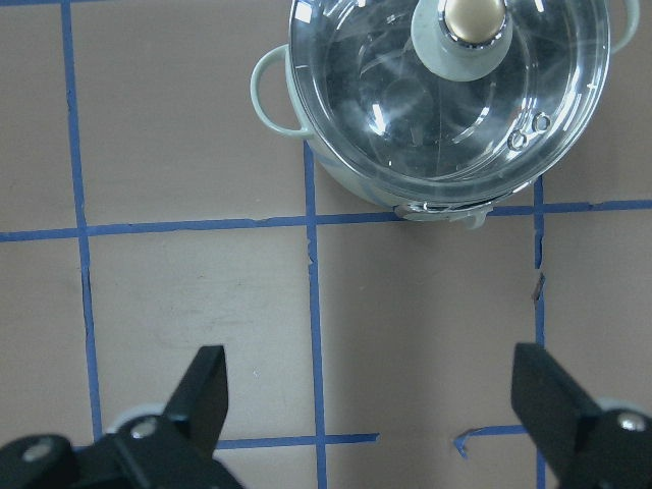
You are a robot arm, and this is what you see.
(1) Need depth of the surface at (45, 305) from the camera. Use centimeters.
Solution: It's 49.7 centimeters away.
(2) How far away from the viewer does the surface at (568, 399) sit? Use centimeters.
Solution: 11.1 centimeters.
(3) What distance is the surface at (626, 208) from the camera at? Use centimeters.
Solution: About 49.8 centimeters.
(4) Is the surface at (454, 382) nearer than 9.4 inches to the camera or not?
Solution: No
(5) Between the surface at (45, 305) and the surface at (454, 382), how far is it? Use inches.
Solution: It comes to 17.3 inches.
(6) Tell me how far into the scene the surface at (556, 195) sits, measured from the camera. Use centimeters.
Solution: That's 49.6 centimeters.
